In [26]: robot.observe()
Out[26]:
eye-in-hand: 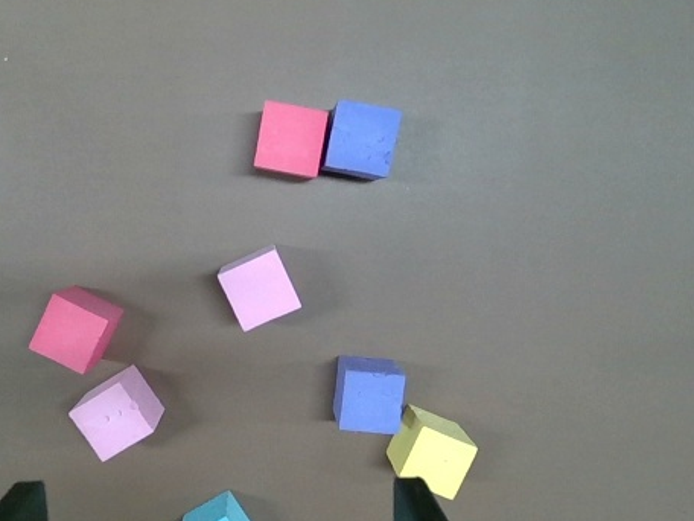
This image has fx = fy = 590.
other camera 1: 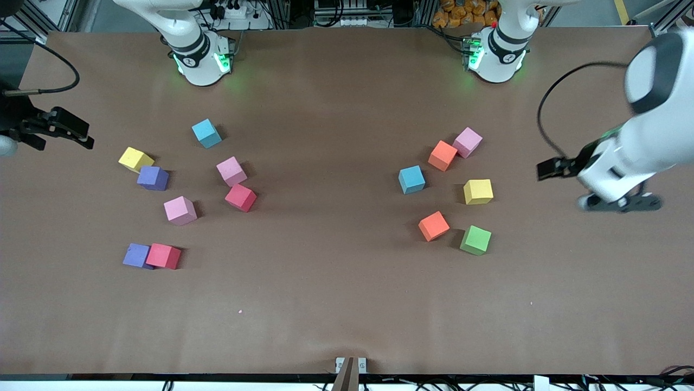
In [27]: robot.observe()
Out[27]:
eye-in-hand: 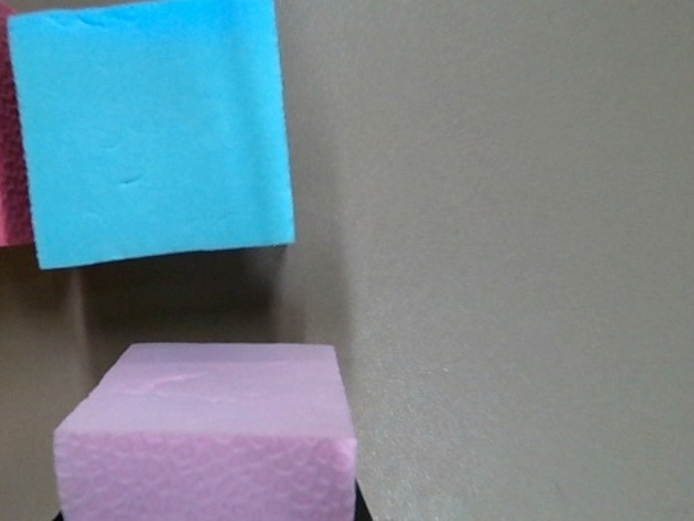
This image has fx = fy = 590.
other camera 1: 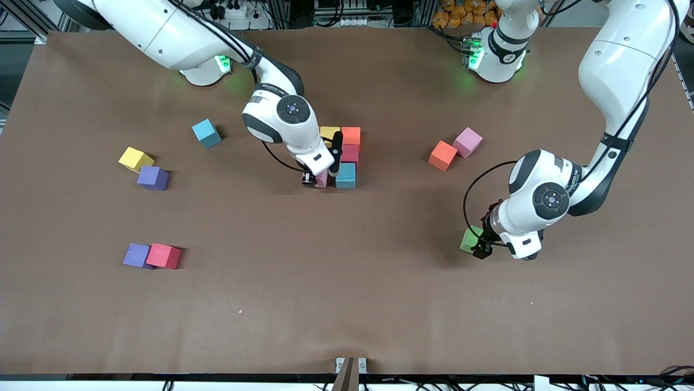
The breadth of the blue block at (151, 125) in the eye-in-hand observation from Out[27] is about 6 centimeters.
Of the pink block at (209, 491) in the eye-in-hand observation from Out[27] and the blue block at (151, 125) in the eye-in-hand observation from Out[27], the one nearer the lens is the pink block.
